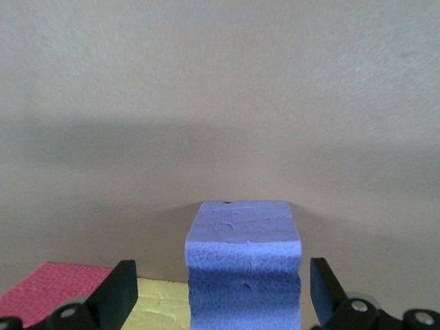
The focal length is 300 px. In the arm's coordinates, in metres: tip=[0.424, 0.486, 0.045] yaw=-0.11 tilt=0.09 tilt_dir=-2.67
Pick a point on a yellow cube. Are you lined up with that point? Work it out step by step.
Yellow cube: pixel (159, 315)
Going straight down, the gripper lands at: (224, 262)
Offset right in the image ≈ -0.043 m
Offset up in the image ≈ -0.042 m
Image right, in the arm's axes = (cos(yaw), sin(yaw)) = (cos(-0.11), sin(-0.11)) = (0.994, -0.110)
Image up, in the arm's axes = (-sin(yaw), cos(yaw)) = (0.110, 0.994)
Move = offset right × image right + offset up × image up = -0.043 × (0.994, -0.110) + (-0.042) × (0.110, 0.994) = (-0.047, -0.037) m
Goal = tip + move = (0.424, 0.486) + (-0.047, -0.037) = (0.377, 0.449) m
Distance to move = √((-0.047)² + (-0.037)²) = 0.060 m
Lined up (within 0.02 m)? 0.060 ≥ 0.02, so no
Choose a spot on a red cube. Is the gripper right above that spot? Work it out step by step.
Red cube: pixel (55, 287)
Going straight down, the gripper lands at: (224, 262)
Offset right in the image ≈ -0.122 m
Offset up in the image ≈ -0.037 m
Image right, in the arm's axes = (cos(yaw), sin(yaw)) = (cos(-0.11), sin(-0.11)) = (0.994, -0.110)
Image up, in the arm's axes = (-sin(yaw), cos(yaw)) = (0.110, 0.994)
Move = offset right × image right + offset up × image up = -0.122 × (0.994, -0.110) + (-0.037) × (0.110, 0.994) = (-0.125, -0.023) m
Goal = tip + move = (0.424, 0.486) + (-0.125, -0.023) = (0.299, 0.463) m
Distance to move = √((-0.125)² + (-0.023)²) = 0.127 m
Lined up (within 0.02 m)? 0.127 ≥ 0.02, so no
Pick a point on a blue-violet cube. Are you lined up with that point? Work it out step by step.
Blue-violet cube: pixel (243, 263)
Going straight down, the gripper lands at: (224, 262)
Offset right in the image ≈ 0.012 m
Offset up in the image ≈ 0.008 m
Image right, in the arm's axes = (cos(yaw), sin(yaw)) = (cos(-0.11), sin(-0.11)) = (0.994, -0.110)
Image up, in the arm's axes = (-sin(yaw), cos(yaw)) = (0.110, 0.994)
Move = offset right × image right + offset up × image up = 0.012 × (0.994, -0.110) + 0.008 × (0.110, 0.994) = (0.013, 0.007) m
Goal = tip + move = (0.424, 0.486) + (0.013, 0.007) = (0.437, 0.493) m
Distance to move = √(0.013² + 0.007²) = 0.015 m
Lined up (within 0.02 m)? 0.015 < 0.02, so yes
